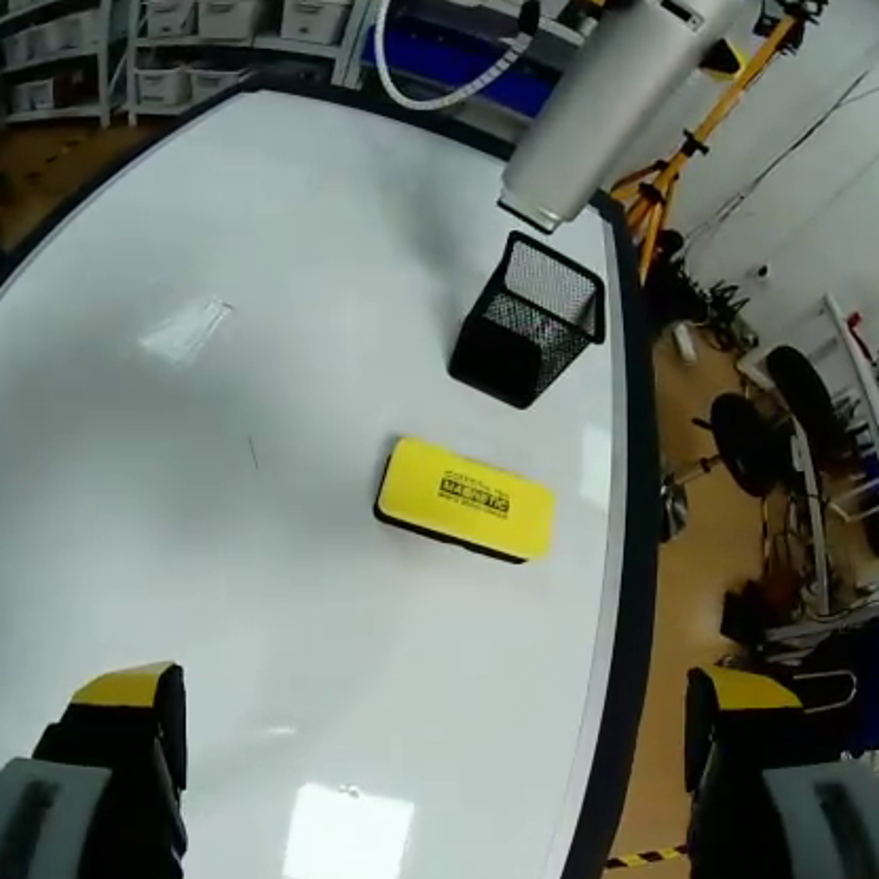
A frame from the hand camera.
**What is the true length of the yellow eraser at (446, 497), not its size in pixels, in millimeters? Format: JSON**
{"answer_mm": 110}

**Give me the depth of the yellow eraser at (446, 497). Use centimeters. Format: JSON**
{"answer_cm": 26.7}

